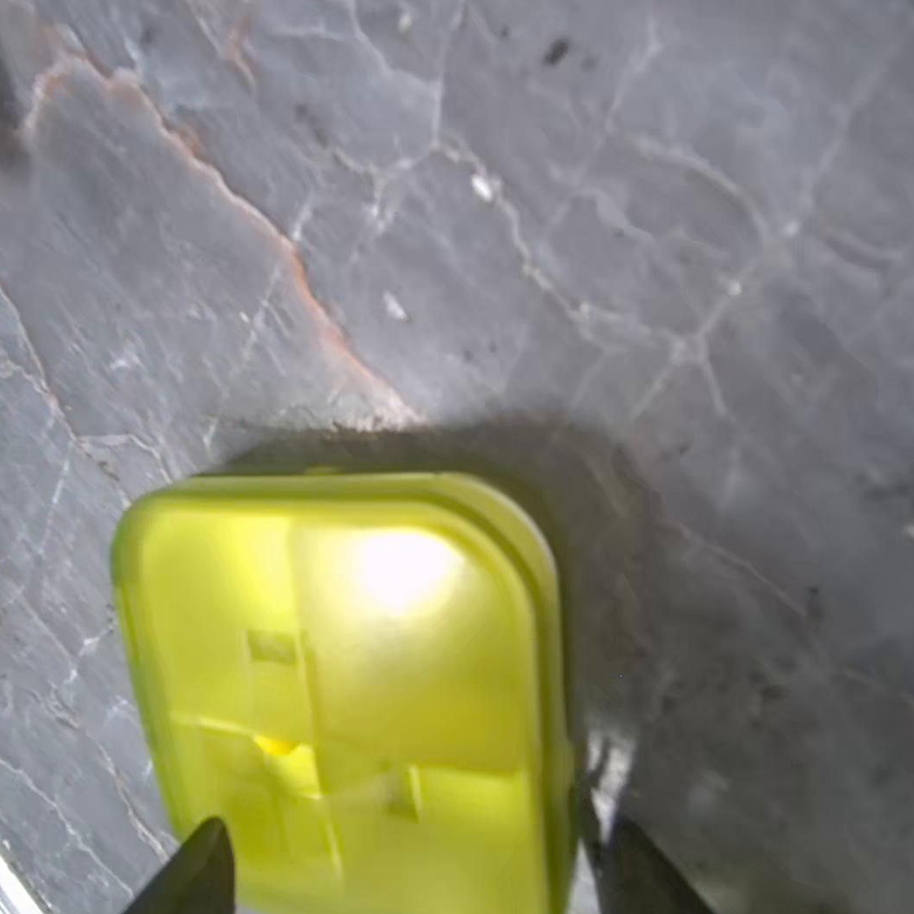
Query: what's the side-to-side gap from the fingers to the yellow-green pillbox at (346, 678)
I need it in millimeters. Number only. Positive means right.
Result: -12
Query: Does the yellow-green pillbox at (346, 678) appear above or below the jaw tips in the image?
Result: above
